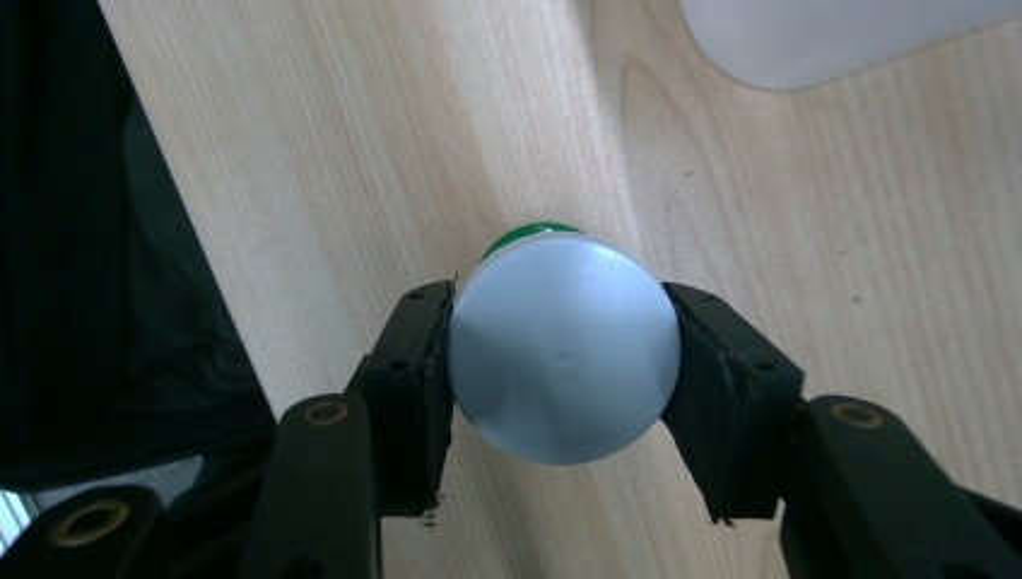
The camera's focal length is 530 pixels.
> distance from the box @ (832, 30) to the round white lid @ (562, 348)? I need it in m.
0.123 meters.
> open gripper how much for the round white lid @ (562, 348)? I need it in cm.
3.9 centimeters.
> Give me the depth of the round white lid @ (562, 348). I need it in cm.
8.6 centimeters.
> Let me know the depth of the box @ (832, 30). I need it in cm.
13.9 centimeters.
